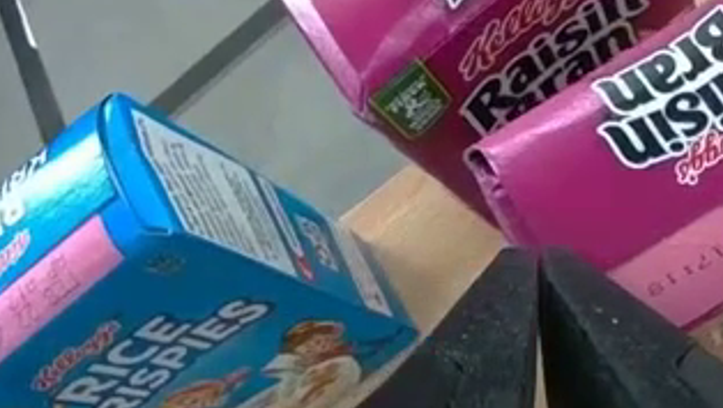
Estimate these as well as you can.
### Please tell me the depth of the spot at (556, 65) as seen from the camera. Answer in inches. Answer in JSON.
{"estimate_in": 6.0}

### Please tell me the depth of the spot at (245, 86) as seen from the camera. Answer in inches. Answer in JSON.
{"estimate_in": 66.6}

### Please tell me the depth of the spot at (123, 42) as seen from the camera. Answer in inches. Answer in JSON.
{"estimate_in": 76.5}

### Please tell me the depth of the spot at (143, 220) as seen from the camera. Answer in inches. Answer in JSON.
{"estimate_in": 5.8}

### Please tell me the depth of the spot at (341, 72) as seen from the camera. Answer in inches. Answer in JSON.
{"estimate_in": 5.4}

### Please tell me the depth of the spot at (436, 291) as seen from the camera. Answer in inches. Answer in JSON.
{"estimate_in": 9.8}

